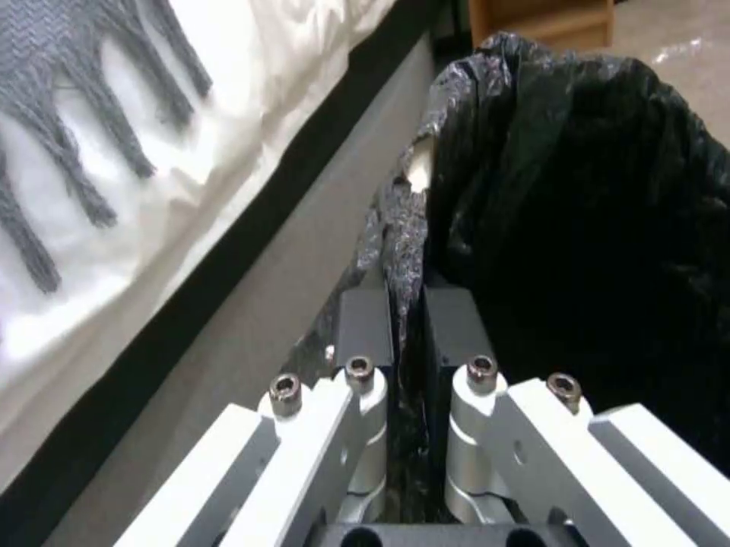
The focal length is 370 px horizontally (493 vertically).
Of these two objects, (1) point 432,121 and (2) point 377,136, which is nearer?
(1) point 432,121

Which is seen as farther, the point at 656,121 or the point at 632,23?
the point at 632,23

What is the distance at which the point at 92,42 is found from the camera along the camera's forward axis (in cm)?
31.5

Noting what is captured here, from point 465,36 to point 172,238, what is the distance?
1.43 m

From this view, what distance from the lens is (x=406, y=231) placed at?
120 mm

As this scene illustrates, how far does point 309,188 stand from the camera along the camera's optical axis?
2.134 ft

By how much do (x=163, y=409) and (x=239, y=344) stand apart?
121 mm

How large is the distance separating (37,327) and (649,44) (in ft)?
4.54

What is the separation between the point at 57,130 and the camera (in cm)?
29.4

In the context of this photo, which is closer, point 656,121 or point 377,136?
point 656,121

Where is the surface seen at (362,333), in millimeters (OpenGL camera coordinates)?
(-1, -12, -101)

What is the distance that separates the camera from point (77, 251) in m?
0.30

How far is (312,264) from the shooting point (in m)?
0.67

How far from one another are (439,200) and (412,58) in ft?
3.22

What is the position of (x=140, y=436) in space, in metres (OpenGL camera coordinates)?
(-0.264, -0.140, -0.430)

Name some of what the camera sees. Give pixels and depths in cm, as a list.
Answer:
- fringed grey herringbone throw (105,103): 32.1 cm

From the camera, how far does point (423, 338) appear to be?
11.4 cm

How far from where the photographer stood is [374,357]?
0.310 feet
